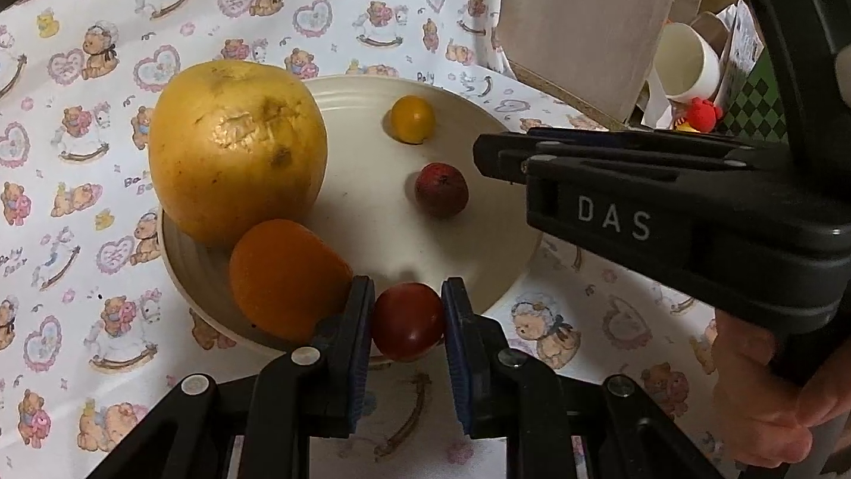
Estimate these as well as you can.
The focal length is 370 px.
Reading the scene right to left like a line of text, which comes first, the big yellow fruit at pixel (x=236, y=150) or the dark red fruit at pixel (x=441, y=190)?
The dark red fruit

Scanning sideways across the image, starting from which edge, right or left, would the big yellow fruit at pixel (x=236, y=150) turn up sooner?
Left

